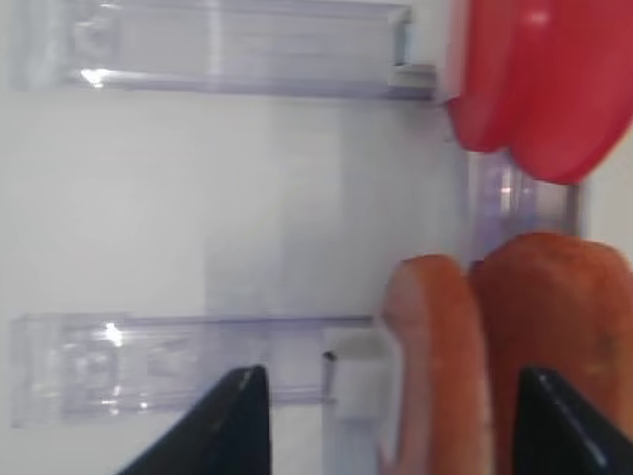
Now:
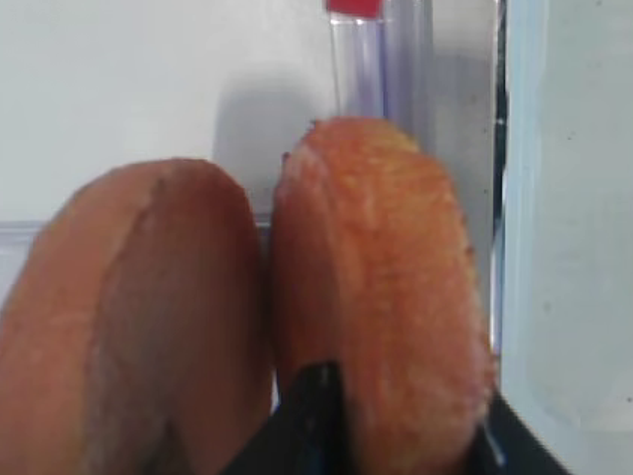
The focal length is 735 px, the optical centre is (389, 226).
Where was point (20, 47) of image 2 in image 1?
[290, 204]
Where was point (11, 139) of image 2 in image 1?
[270, 260]
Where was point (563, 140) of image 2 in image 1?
hidden
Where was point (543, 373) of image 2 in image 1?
hidden
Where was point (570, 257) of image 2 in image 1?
hidden
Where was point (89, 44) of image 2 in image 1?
[332, 204]
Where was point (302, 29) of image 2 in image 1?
[454, 199]
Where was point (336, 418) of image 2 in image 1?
on the gripper
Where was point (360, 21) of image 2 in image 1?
[485, 196]
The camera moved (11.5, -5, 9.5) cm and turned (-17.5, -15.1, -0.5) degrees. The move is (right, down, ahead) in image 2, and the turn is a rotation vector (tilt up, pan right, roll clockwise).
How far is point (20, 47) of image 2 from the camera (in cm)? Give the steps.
Match in image 1: (290, 204)
Lens distortion: small
With the camera's turn undone = (290, 204) rotated by (17.5, 15.1, 0.5) degrees = (488, -31)
Parallax in x = 488 - 20 = 468 px
Pixels from centre = 488 - 389 = 99 px
Depth = (focal length * move right - pixels from centre * move ahead) / parallax = (735 * 11.5 - 99 * 9.5) / 468 = (8452.5 - 940.5) / 468 = 7512 / 468 = 16.1 cm
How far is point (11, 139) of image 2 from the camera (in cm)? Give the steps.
Match in image 1: (270, 260)
Lens distortion: small
With the camera's turn undone = (270, 260) rotated by (17.5, 15.1, 0.5) degrees = (467, 30)
Parallax in x = 467 - 11 = 456 px
Pixels from centre = 467 - 389 = 78 px
Depth = (focal length * move right - pixels from centre * move ahead) / parallax = (735 * 11.5 - 78 * 9.5) / 456 = (8452.5 - 741) / 456 = 7711.5 / 456 = 16.9 cm
